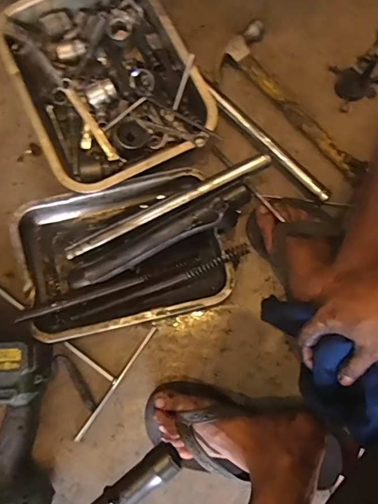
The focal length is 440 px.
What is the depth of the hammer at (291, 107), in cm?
72.8
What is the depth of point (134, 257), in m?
0.61
